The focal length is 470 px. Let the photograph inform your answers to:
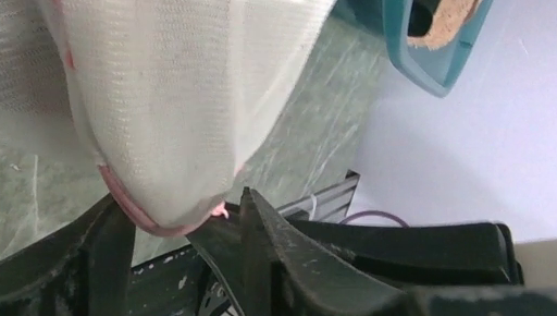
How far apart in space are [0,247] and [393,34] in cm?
28.1

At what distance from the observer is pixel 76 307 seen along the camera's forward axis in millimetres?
84

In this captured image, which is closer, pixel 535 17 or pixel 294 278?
pixel 294 278

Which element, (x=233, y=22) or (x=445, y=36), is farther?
(x=445, y=36)

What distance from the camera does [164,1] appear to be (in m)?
0.097

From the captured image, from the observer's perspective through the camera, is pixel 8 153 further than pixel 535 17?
No

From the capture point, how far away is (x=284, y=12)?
12.2 cm

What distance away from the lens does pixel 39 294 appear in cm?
6.5

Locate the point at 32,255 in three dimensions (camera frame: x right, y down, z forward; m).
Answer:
(-0.047, 0.019, 0.084)

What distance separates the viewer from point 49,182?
22.3 centimetres

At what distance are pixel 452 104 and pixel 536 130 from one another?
0.101 m

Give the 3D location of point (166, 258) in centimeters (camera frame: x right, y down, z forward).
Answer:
(-8.5, 7.7, 35.2)

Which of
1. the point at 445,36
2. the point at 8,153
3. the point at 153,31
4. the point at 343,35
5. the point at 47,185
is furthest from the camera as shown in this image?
the point at 445,36

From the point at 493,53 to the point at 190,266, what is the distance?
47.7cm

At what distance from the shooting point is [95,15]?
0.088 m

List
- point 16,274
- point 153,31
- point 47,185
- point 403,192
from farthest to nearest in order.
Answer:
point 403,192 > point 47,185 > point 153,31 > point 16,274

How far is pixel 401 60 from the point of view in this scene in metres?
0.367

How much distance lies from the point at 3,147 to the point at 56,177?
0.036 m

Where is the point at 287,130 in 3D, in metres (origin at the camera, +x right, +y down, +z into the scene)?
(0.007, -0.027, 0.450)

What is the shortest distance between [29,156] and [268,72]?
5.49 inches

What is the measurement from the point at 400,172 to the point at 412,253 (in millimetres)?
531

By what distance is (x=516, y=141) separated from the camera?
0.636 metres

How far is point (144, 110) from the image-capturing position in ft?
0.349
